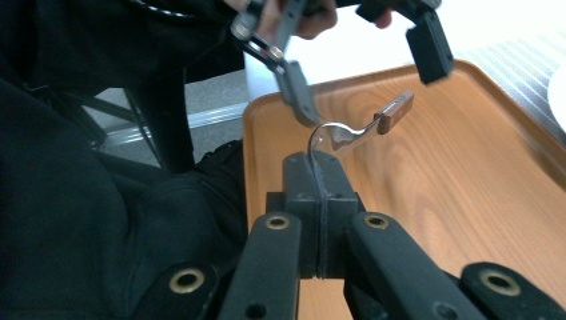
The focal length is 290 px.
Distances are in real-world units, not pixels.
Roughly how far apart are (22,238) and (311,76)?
1.063ft

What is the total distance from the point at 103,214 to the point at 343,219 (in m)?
0.233

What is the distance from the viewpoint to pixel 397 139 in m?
0.282

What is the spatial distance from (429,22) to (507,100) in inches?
6.62

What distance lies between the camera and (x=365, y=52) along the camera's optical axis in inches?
15.40

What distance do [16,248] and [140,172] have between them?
0.153 m

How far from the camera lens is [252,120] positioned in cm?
33.5

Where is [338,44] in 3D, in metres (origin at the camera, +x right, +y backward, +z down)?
(0.081, -0.413, -0.166)

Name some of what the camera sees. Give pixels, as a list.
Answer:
- spoon [363,131]

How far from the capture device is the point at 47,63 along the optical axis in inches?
10.97

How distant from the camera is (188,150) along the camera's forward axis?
20.93 inches

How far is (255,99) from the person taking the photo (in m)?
0.342

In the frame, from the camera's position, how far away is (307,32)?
222 mm

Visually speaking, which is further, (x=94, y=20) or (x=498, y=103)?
(x=498, y=103)

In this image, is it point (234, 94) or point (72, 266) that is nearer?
point (72, 266)

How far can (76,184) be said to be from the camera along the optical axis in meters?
0.233

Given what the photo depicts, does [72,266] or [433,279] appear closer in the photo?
[433,279]

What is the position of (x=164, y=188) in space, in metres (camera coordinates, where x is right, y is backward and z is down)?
(-0.115, -0.283, 0.027)
